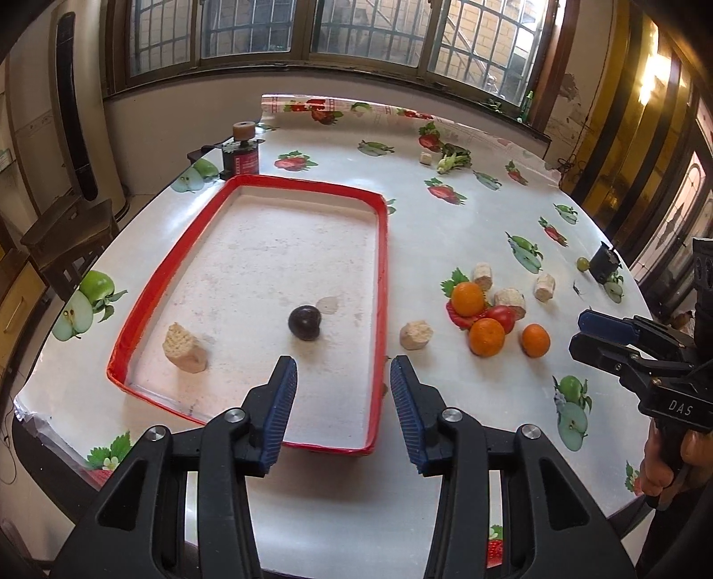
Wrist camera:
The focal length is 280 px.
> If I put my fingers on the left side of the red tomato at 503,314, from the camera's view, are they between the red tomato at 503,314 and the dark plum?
Yes.
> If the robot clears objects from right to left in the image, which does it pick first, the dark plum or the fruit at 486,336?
The fruit.
